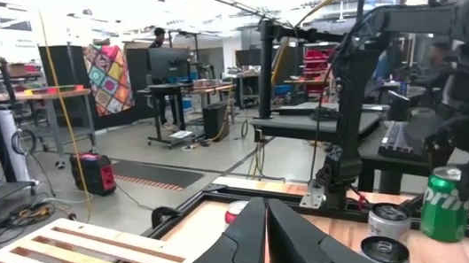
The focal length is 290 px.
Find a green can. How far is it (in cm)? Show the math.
Location: (444, 210)
Edge pixels: (441, 240), (452, 166)
Size in pixels = sqrt((452 - 441)^2 + (240 - 166)^2) = 75 px
Actual size: about 12.7 cm
Depth = focal length * actual size / size in pixels = 290 * 12.7 / 75 = 49.1 cm
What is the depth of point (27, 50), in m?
4.825
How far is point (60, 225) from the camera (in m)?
0.413
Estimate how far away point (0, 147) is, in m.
2.892
